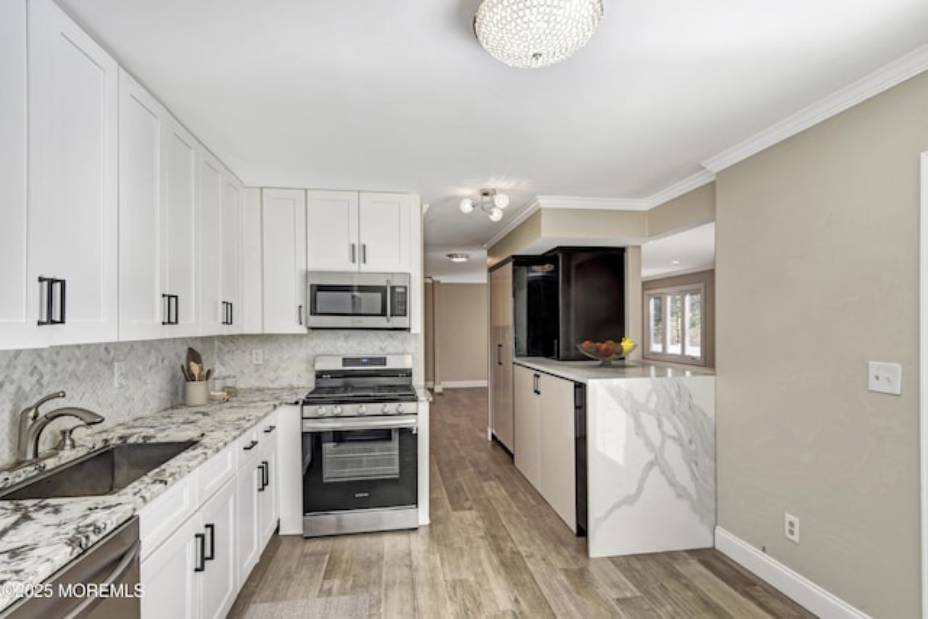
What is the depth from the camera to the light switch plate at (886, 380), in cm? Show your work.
Opposite edges: (884, 361), (884, 394)
Actual size across the line of sight: about 12.8 cm
Apparent size = 394 - 361 = 33 px
Focal length: about 470 px
Distance = focal length * actual size / apparent size = 470 * 12.8 / 33 = 182.3 cm
